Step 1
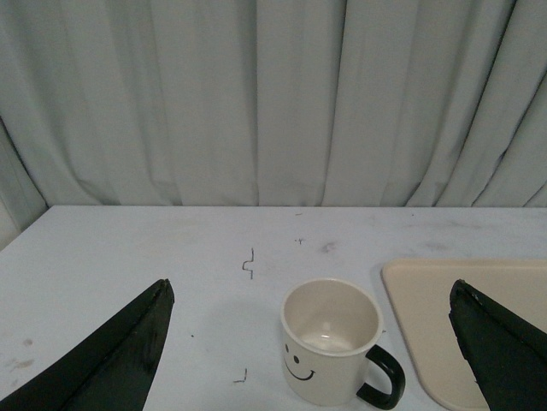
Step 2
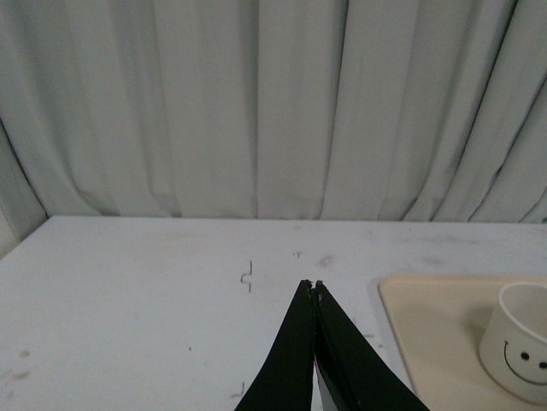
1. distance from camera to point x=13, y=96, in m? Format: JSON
{"estimate_m": 0.500}
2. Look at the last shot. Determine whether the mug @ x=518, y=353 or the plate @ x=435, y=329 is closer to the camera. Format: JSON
{"estimate": "mug"}
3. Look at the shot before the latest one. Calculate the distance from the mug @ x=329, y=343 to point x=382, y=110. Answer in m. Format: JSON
{"estimate_m": 0.344}
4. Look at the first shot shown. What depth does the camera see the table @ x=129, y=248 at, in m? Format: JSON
{"estimate_m": 0.536}
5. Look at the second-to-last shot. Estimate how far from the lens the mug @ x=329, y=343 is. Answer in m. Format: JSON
{"estimate_m": 0.382}
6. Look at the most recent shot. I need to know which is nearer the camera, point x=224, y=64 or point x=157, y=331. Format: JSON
{"estimate": "point x=157, y=331"}
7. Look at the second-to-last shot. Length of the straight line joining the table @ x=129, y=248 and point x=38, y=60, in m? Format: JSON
{"estimate_m": 0.300}
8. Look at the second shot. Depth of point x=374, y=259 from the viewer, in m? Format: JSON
{"estimate_m": 0.551}
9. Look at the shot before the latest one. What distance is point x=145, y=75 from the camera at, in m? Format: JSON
{"estimate_m": 0.495}
